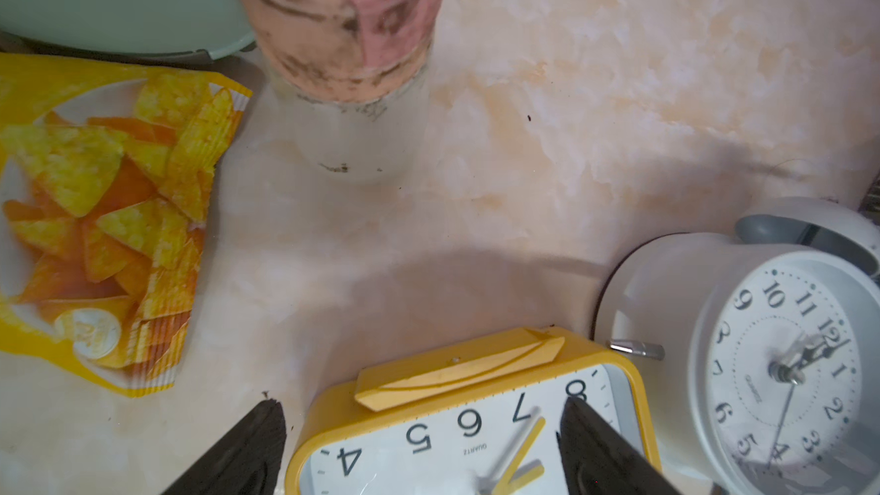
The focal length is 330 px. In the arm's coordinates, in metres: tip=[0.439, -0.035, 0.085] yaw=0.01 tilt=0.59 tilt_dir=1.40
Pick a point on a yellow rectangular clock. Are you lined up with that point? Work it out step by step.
Yellow rectangular clock: pixel (427, 446)
Spot straight below the gripper: (406, 382)
Offset right in the image ≈ 0.010 m
Offset up in the image ≈ -0.028 m
Image right, in the arm's axes = (cos(yaw), sin(yaw)) = (cos(0.01), sin(0.01)) = (1.000, 0.010)
Image up, in the arm's axes = (-sin(yaw), cos(yaw)) = (-0.010, 1.000)
Move = offset right × image right + offset up × image up = 0.010 × (1.000, 0.010) + (-0.028) × (-0.010, 1.000) = (0.010, -0.028) m
Goal = tip + move = (0.439, -0.035) + (0.010, -0.028) = (0.449, -0.063) m
Distance to move = √(0.010² + (-0.028)²) = 0.030 m
Lined up (within 0.02 m)? 0.030 ≥ 0.02, so no
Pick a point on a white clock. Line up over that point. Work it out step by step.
White clock: pixel (764, 314)
Spot straight below the gripper: (406, 382)
Offset right in the image ≈ 0.147 m
Offset up in the image ≈ 0.023 m
Image right, in the arm's axes = (cos(yaw), sin(yaw)) = (cos(0.01), sin(0.01)) = (1.000, 0.010)
Image up, in the arm's axes = (-sin(yaw), cos(yaw)) = (-0.010, 1.000)
Move = offset right × image right + offset up × image up = 0.147 × (1.000, 0.010) + 0.023 × (-0.010, 1.000) = (0.147, 0.024) m
Goal = tip + move = (0.439, -0.035) + (0.147, 0.024) = (0.586, -0.011) m
Distance to move = √(0.147² + 0.024²) = 0.149 m
Lined up before the move (within 0.02 m)? 0.149 ≥ 0.02, so no
